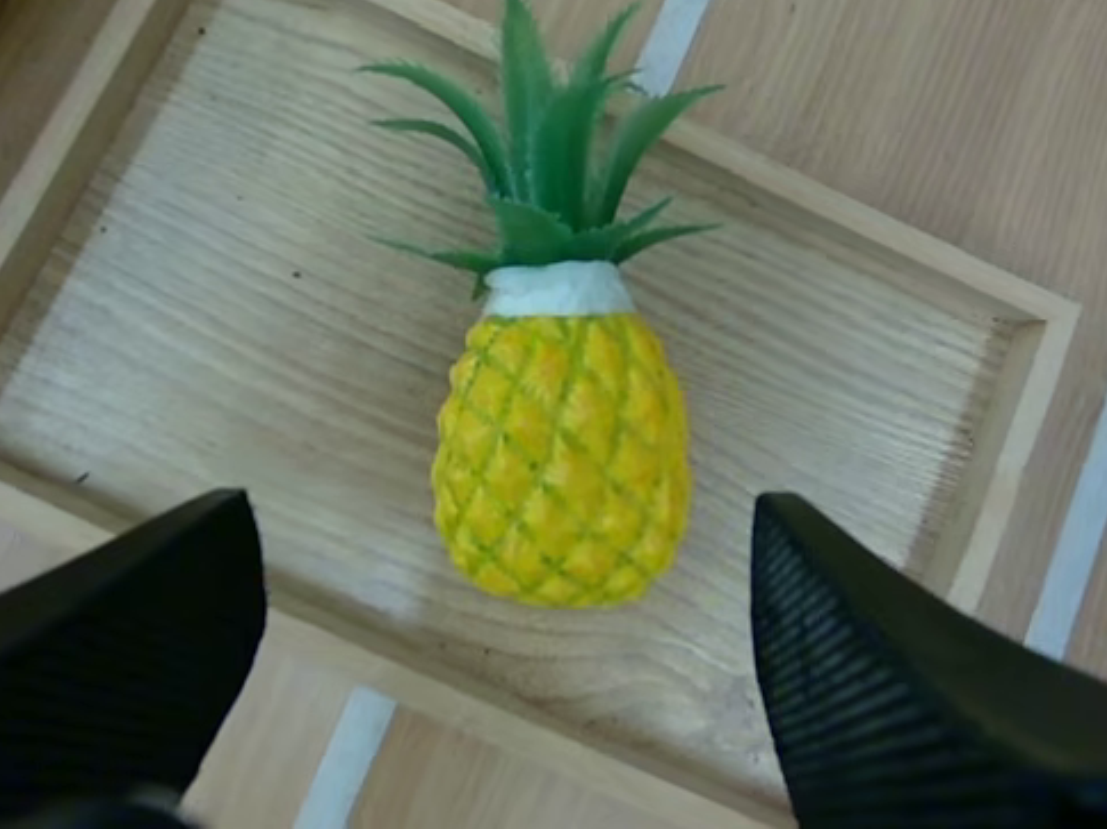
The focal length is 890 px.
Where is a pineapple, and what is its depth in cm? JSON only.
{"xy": [562, 480], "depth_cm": 17.5}
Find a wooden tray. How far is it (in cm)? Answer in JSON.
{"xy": [176, 320], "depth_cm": 22.7}
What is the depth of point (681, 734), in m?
0.225
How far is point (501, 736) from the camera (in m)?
0.207
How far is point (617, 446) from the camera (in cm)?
17.7
